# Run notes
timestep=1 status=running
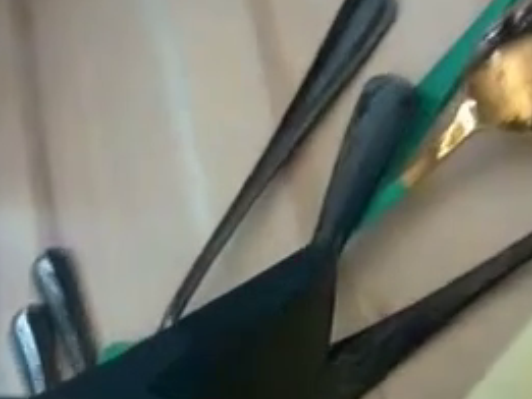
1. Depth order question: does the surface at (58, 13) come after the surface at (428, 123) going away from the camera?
yes
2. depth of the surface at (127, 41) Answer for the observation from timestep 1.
28.8 cm
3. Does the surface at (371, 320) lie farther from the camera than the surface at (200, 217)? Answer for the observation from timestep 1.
no
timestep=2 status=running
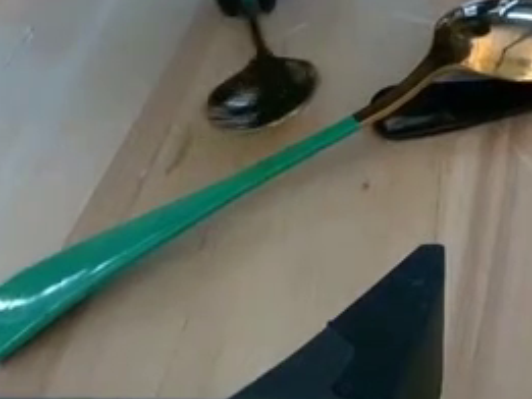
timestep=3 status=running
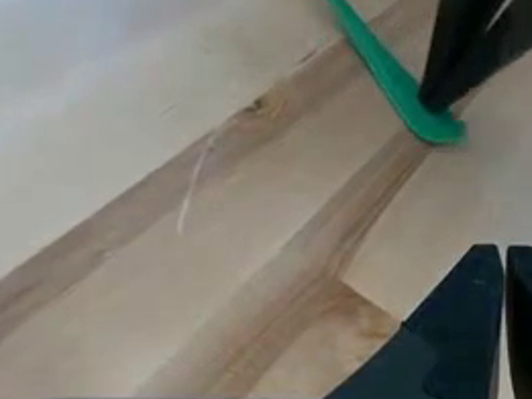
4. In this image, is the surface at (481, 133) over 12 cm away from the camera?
yes
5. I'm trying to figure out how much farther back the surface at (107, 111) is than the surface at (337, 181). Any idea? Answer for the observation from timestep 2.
4.2 cm
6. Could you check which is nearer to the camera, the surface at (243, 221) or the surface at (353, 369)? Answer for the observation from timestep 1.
the surface at (353, 369)
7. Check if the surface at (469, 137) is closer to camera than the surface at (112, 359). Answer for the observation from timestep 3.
no
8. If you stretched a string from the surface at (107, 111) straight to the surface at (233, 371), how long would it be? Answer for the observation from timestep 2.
10.2 cm
